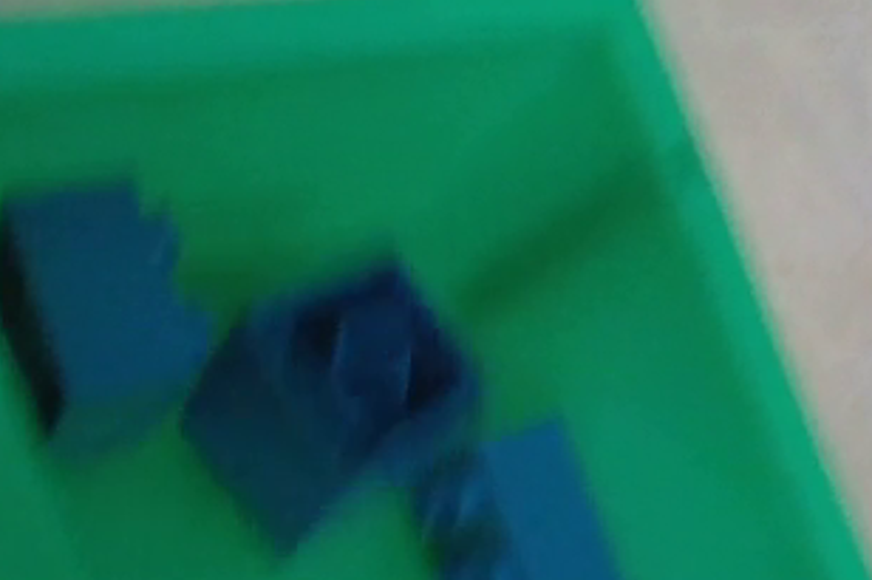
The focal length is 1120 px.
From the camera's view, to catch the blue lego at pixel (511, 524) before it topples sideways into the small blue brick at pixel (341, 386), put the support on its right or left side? left
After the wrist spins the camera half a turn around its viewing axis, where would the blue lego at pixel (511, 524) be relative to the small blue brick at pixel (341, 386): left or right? left
